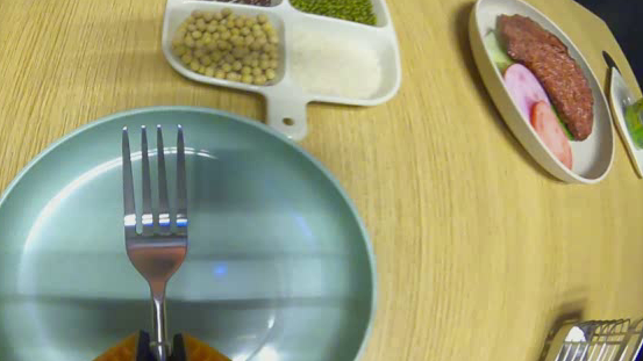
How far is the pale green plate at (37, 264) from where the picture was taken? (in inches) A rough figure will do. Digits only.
6
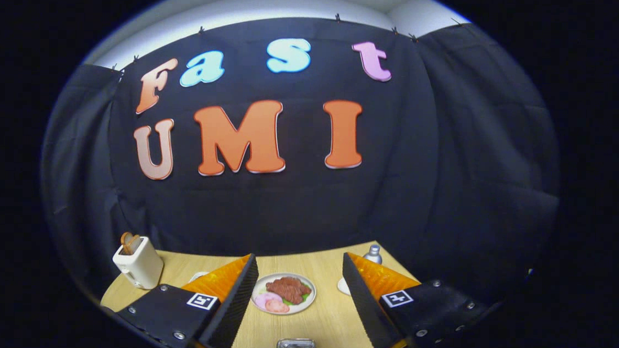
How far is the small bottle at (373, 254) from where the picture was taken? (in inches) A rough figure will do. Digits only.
17
